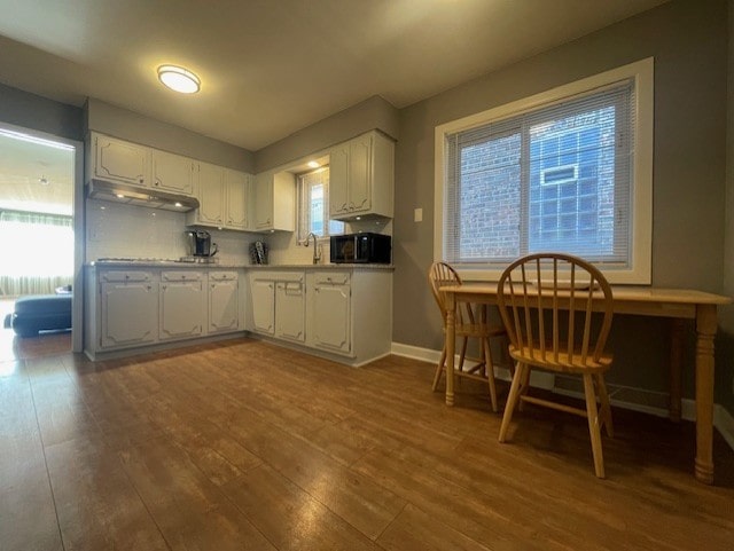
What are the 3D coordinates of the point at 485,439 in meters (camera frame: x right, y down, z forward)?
(0.60, 0.83, 1.50)

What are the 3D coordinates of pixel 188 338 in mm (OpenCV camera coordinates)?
(-1978, 700, 3275)

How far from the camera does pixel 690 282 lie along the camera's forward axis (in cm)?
173

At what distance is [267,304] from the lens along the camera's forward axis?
3.42 m

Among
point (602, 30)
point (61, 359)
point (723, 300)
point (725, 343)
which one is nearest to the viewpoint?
point (723, 300)

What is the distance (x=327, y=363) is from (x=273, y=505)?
5.51 feet

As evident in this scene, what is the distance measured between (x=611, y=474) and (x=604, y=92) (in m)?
2.32

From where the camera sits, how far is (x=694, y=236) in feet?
5.67

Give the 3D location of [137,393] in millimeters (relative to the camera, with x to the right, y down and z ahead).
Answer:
(-1574, 809, 2021)

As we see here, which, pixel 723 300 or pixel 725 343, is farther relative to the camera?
pixel 725 343

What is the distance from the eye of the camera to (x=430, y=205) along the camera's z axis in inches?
110

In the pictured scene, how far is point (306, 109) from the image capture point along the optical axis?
3066 millimetres

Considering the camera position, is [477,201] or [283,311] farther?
[283,311]

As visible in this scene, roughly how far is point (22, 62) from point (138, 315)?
2.22 meters

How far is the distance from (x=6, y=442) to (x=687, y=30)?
4298 millimetres

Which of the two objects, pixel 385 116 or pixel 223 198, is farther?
pixel 223 198

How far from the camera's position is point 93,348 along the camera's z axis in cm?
274

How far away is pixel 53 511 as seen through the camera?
40.2 inches

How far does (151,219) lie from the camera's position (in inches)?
139

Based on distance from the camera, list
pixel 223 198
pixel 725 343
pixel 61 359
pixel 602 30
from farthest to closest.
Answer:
pixel 223 198, pixel 61 359, pixel 602 30, pixel 725 343

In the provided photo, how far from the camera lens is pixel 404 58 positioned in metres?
2.32

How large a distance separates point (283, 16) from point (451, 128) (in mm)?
1551

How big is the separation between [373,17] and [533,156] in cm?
152
